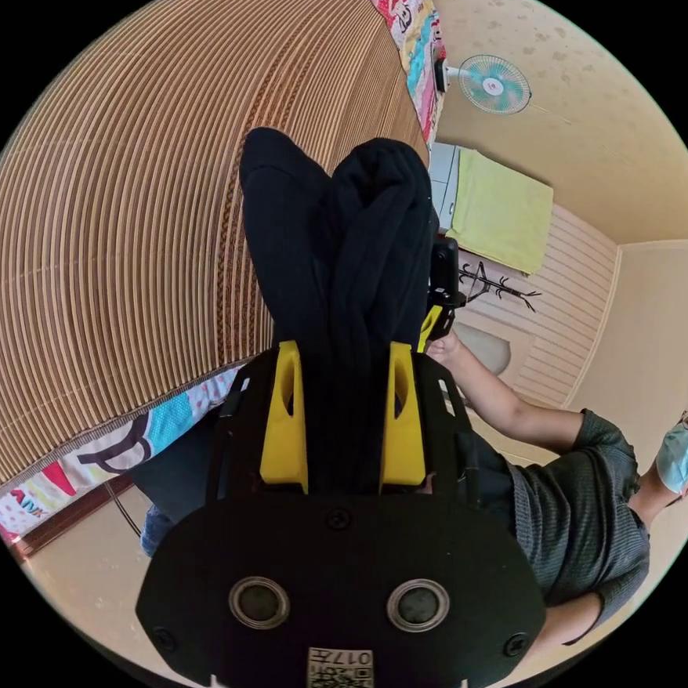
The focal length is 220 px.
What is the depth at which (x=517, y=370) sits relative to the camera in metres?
2.10

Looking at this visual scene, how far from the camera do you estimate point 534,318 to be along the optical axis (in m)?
1.81

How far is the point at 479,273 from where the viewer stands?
1.85 m

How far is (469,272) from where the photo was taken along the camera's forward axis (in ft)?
6.20

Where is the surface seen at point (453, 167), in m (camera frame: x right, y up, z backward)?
(0.886, 1.458, -1.331)

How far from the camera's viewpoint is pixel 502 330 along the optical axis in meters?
2.02

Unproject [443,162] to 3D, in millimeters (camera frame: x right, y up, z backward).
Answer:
(810, 1511, -1350)

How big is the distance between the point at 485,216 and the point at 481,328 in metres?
1.18

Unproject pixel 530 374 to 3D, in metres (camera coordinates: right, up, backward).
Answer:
(2.216, -0.361, -2.044)

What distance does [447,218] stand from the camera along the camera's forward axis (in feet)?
4.97

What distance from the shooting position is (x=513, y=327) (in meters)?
1.96

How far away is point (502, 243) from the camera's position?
59.17 inches

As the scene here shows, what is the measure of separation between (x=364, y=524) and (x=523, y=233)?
7.597 ft

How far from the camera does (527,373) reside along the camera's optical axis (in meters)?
2.05
